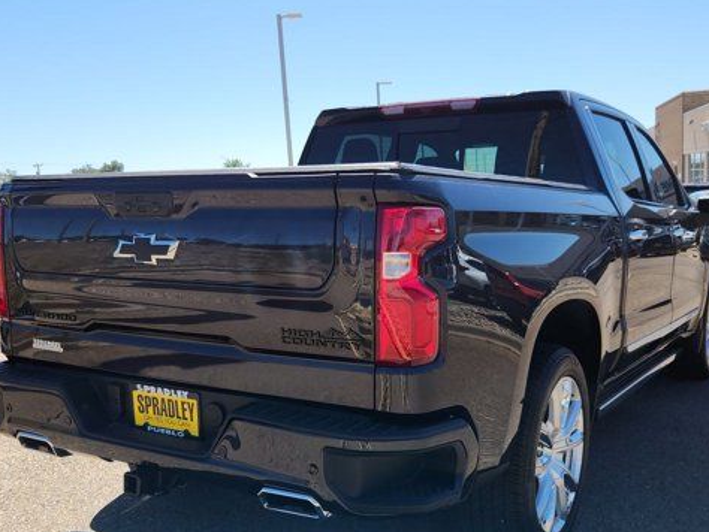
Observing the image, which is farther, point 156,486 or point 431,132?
point 431,132

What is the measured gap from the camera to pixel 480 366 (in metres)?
2.58

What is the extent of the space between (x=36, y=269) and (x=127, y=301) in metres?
0.53

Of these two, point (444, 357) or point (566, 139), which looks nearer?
point (444, 357)

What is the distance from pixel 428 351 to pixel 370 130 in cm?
250

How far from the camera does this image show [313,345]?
249 cm

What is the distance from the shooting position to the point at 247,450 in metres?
2.55

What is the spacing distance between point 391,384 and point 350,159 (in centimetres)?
254

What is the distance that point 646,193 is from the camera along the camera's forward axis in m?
4.74

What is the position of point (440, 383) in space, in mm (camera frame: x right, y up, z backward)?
(269, -367, -2418)

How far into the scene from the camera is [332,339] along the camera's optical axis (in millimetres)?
2454

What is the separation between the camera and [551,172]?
404cm

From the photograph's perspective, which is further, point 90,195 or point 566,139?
point 566,139

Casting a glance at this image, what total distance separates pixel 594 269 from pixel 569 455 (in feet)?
2.74

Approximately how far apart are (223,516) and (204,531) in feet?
0.54

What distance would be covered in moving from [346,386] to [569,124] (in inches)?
87.2

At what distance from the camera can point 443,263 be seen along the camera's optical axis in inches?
95.3

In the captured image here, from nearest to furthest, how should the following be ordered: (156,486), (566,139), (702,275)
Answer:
(156,486)
(566,139)
(702,275)

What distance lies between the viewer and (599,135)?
4.16m

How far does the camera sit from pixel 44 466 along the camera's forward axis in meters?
4.37

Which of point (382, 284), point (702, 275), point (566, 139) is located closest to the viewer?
point (382, 284)

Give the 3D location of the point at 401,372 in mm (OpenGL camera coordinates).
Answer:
(144, -326, -2363)

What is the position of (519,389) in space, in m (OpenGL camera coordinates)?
(0.60, -0.45, -2.81)
